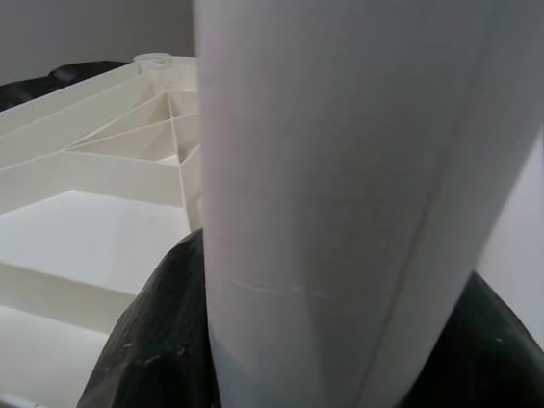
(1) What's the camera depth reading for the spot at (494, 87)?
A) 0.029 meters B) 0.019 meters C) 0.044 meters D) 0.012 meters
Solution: C
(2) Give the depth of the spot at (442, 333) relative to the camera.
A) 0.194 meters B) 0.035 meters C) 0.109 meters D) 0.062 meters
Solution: D
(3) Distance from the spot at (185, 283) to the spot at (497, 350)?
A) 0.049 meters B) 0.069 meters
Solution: A
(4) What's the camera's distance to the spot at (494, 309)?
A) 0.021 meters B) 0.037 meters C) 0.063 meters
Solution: C
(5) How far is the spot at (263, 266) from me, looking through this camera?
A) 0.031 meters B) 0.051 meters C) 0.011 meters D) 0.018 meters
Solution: B
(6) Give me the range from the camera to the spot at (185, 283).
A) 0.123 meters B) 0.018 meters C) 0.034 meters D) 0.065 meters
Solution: D
